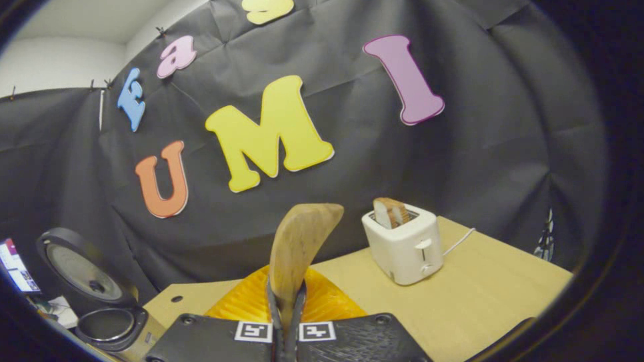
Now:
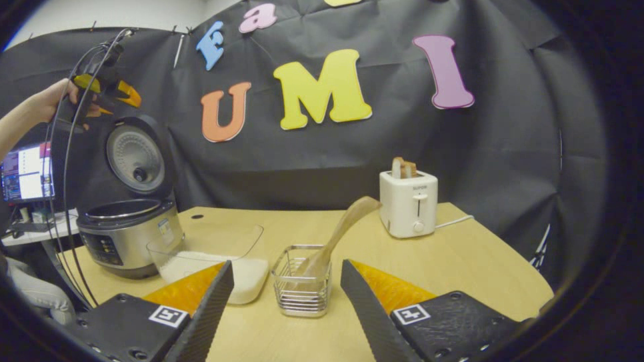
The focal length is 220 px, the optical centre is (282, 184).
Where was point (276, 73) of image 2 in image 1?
[208, 124]
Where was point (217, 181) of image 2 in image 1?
[183, 258]
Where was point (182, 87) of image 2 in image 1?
[112, 155]
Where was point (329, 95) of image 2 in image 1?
[277, 139]
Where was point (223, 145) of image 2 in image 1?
[174, 220]
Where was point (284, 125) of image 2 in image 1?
[234, 187]
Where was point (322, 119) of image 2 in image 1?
[276, 171]
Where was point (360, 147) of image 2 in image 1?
[331, 194]
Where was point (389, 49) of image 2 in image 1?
[336, 64]
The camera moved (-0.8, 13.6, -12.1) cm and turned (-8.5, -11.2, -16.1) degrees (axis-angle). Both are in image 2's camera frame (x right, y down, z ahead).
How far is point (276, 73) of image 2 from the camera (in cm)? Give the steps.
In image 1: (208, 124)
Lens distortion: too large to triangulate
Estimated depth ≈ 81.2 cm
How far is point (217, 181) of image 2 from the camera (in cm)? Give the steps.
In image 1: (183, 258)
Lens distortion: too large to triangulate
Estimated depth ≈ 106.2 cm
